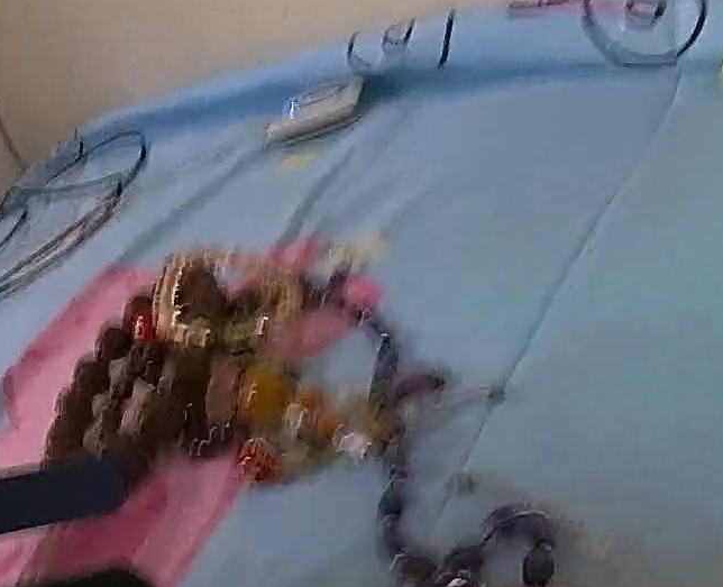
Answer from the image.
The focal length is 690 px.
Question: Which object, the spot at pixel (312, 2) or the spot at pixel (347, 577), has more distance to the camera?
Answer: the spot at pixel (312, 2)

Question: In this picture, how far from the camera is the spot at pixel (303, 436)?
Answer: The spot at pixel (303, 436) sits about 0.189 meters away.

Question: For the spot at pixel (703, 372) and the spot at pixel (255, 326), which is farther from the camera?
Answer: The spot at pixel (255, 326).

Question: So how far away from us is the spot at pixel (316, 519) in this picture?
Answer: Somewhere near 0.167 meters.

